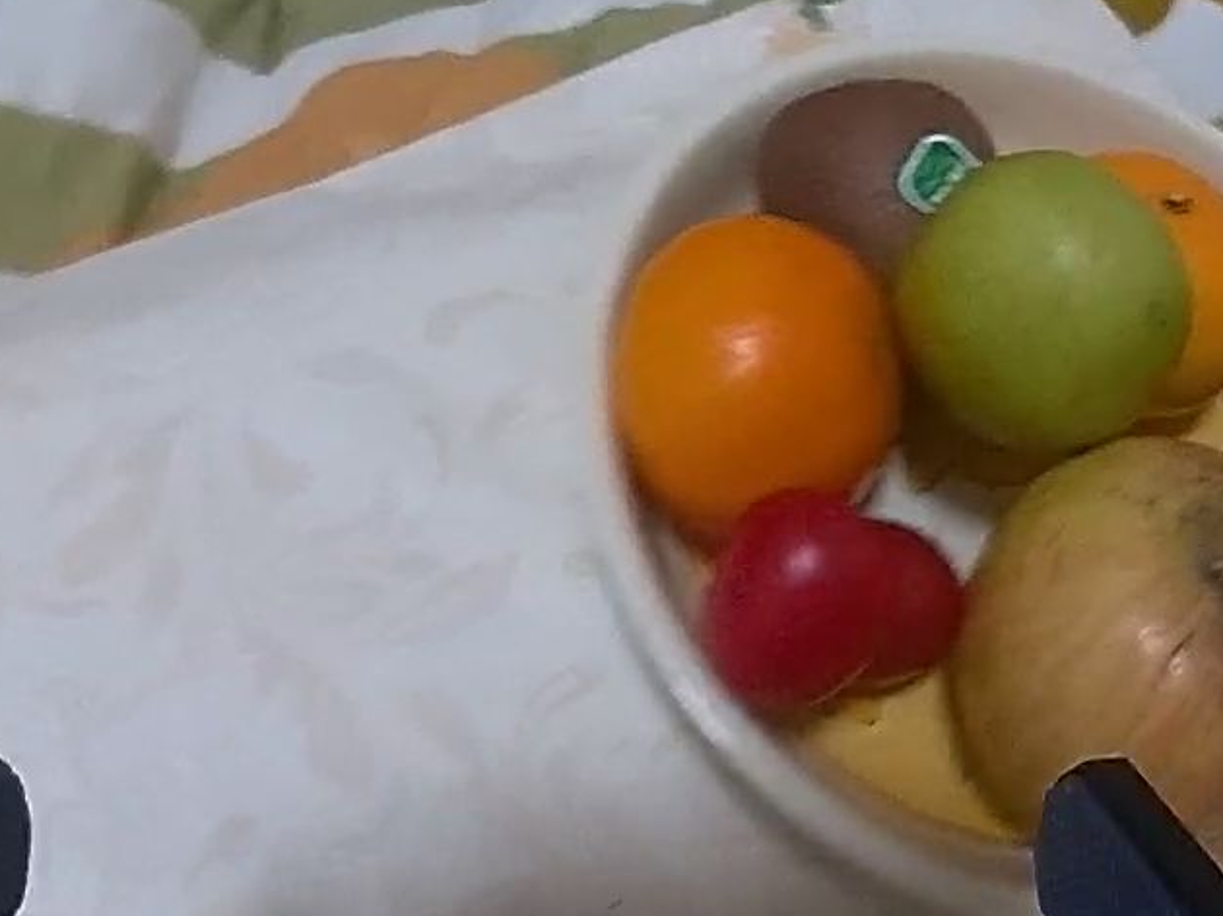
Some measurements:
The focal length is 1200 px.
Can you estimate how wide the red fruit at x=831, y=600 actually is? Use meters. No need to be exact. The red fruit at x=831, y=600: about 0.03 meters.
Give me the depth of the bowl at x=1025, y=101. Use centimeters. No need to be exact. Approximately 26 centimeters.
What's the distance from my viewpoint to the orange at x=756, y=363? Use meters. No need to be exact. 0.19 meters from the camera.
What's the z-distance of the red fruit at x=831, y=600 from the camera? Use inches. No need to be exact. 7 inches.
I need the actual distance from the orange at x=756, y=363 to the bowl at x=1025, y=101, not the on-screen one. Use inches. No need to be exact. Somewhere around 5 inches.
